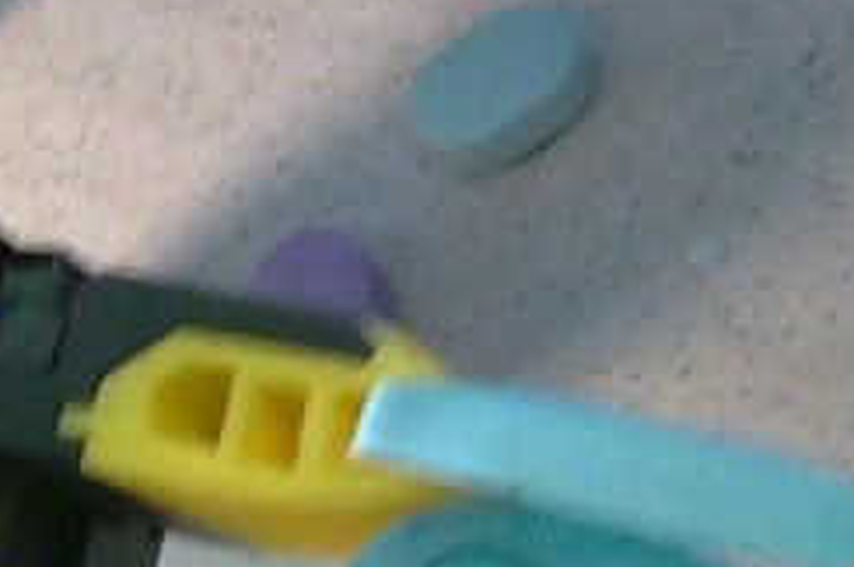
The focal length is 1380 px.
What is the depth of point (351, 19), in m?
0.497
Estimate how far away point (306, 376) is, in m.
0.174
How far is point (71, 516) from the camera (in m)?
0.202
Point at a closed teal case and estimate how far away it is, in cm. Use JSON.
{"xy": [502, 89], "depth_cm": 42.5}
